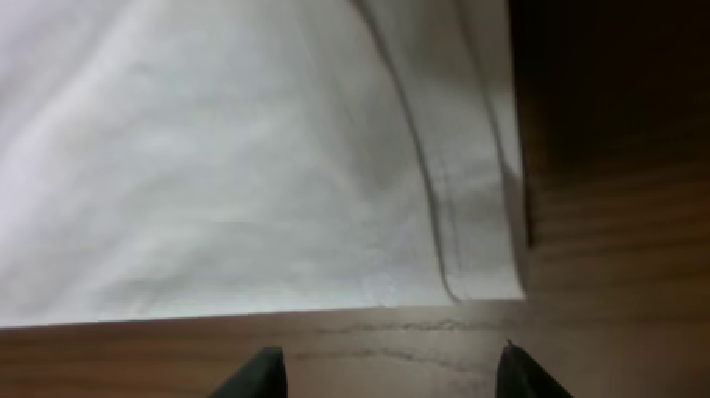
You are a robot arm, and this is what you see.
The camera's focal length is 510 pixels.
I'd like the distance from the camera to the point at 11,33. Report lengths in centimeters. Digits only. 14.0
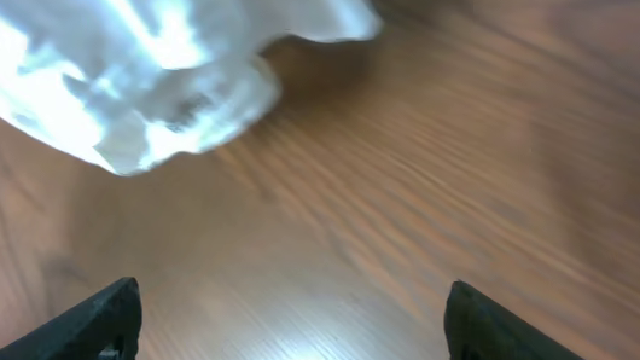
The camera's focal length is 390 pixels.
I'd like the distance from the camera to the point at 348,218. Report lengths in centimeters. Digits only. 31.6
